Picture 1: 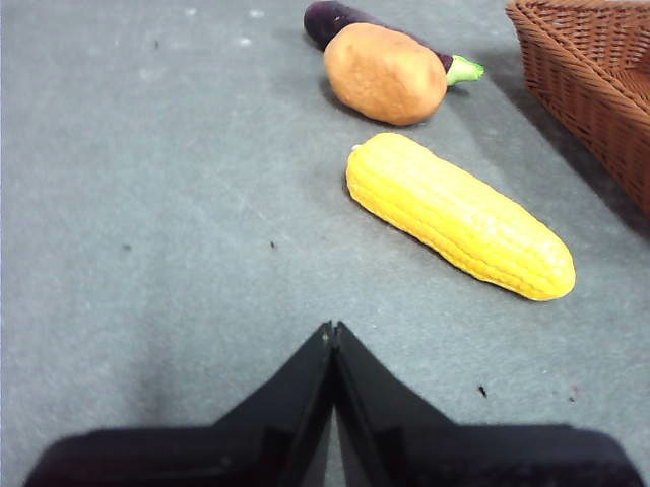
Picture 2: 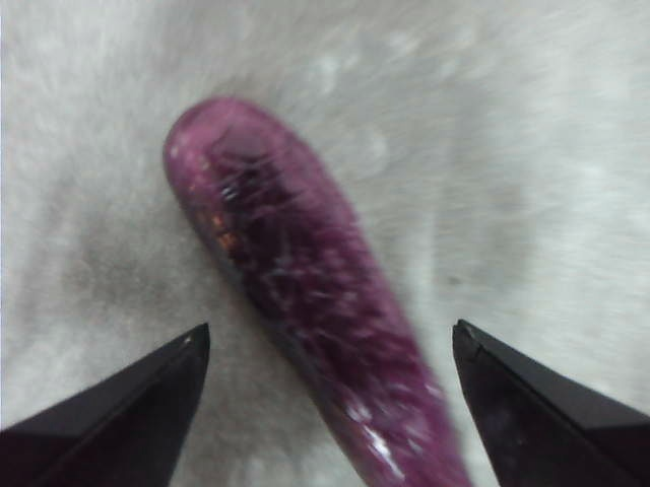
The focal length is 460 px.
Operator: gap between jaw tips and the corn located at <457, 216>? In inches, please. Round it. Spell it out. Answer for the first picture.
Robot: Five inches
